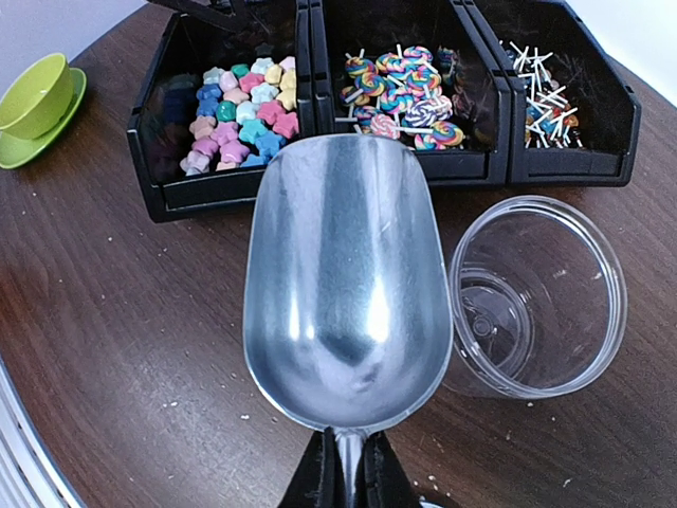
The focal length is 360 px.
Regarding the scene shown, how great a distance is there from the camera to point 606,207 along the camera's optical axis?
24.6cm

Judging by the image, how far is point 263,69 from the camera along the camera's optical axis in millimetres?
290

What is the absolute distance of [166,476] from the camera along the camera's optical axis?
0.607ft

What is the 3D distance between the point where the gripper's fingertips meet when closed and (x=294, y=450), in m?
0.12

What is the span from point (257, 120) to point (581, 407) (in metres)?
0.32

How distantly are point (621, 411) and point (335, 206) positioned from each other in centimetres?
25.2

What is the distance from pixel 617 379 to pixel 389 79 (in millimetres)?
300

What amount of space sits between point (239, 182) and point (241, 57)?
0.536 feet

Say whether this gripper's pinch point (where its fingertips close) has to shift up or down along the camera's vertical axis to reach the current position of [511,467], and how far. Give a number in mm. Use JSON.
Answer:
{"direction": "down", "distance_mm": 82}

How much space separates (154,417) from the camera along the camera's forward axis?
200mm

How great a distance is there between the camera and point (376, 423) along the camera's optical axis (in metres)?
0.08

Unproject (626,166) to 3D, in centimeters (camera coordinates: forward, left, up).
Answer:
(21.3, -22.0, 6.6)

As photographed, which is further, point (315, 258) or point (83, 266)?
point (83, 266)

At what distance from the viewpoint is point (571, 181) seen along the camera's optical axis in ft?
0.73

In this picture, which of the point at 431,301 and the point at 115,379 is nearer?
the point at 431,301

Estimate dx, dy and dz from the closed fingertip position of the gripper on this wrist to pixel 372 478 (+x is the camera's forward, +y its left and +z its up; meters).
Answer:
(-0.025, -0.005, 0.005)

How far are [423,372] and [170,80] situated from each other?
0.27 metres

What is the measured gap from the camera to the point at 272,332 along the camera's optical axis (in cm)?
9.7

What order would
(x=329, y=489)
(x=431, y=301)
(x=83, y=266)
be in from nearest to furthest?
(x=329, y=489) → (x=431, y=301) → (x=83, y=266)

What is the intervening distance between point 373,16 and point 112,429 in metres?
0.39

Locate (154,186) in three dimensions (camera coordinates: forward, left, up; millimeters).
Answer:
(210, 124, 42)

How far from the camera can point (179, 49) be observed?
24.7cm

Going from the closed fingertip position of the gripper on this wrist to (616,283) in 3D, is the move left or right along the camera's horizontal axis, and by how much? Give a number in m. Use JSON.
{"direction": "right", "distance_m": 0.122}

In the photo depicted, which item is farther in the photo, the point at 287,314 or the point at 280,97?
the point at 280,97

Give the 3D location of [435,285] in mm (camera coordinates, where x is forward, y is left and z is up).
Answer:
(100, -26, -10)

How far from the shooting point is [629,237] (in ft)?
0.77

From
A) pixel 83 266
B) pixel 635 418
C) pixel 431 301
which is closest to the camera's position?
pixel 431 301
